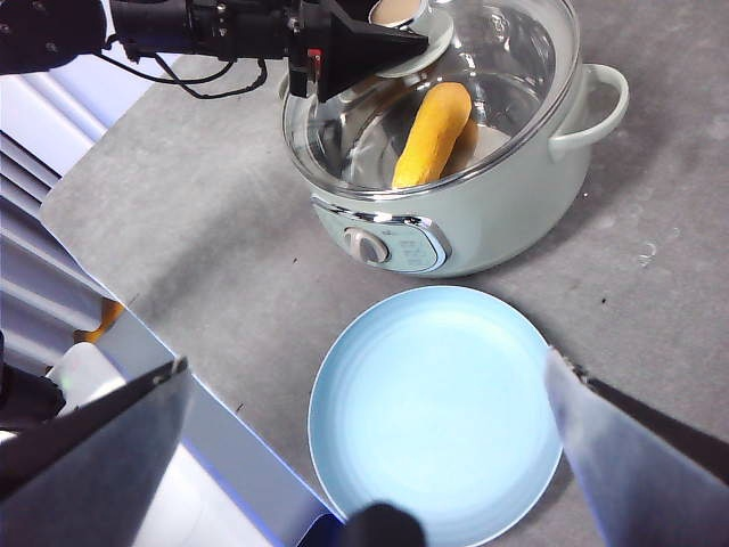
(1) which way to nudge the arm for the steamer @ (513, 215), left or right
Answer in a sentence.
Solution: Compared with the jaws, the steamer @ (513, 215) is off to the right.
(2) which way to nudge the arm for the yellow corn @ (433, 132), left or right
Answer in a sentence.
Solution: Compared with the jaws, the yellow corn @ (433, 132) is off to the right.
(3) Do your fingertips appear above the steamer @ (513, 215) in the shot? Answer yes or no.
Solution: No.
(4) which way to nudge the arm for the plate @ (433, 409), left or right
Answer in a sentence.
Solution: Compared with the jaws, the plate @ (433, 409) is off to the right.
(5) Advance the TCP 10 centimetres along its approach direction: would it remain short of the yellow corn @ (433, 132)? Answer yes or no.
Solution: yes
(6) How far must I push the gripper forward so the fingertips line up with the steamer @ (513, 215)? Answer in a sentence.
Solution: The approach-axis offset between the TCP and the steamer @ (513, 215) is 25.4 centimetres.
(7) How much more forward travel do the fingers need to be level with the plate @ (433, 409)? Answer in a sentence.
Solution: Ignoring sideways offset, the plate @ (433, 409) is ahead of the fingertips along the approach axis by 22.4 centimetres.
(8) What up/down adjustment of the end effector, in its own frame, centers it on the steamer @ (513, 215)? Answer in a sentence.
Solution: The up/down move of the end effector in its own frame that lines it up with the steamer @ (513, 215) is 2.6 centimetres down.
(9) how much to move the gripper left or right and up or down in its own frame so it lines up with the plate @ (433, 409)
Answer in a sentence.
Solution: The alignment correction needed for the plate @ (433, 409) in the end effector's frame is 4.8 centimetres right and 17.6 centimetres down.
